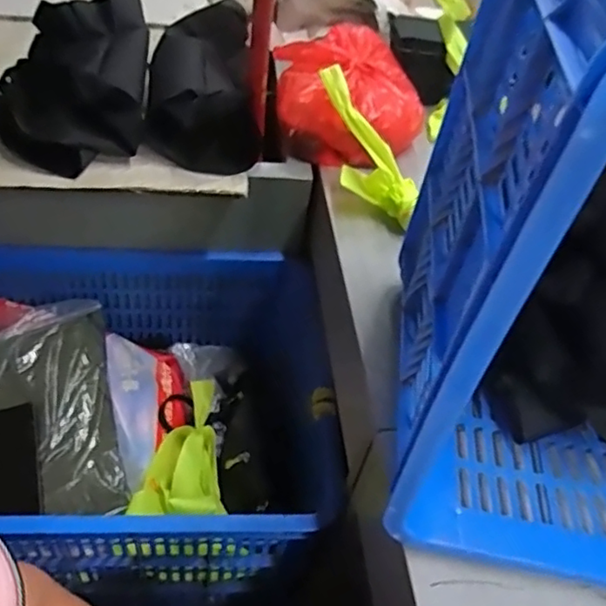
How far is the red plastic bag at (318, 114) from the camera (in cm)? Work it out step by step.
Opposite edges: (276, 106), (423, 106)
Physical span ≈ 20.9 cm
Apparent span = 423 − 276 = 147 px
Focal length ≈ 610 px
Depth = focal length × physical span / apparent span = 610 × 20.9 / 147 = 86.7 cm
